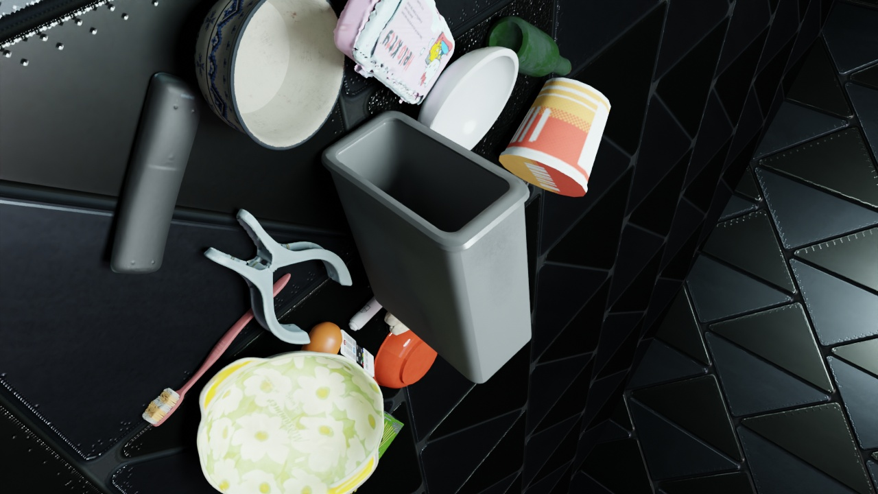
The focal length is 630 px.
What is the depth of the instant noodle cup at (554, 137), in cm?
84.7
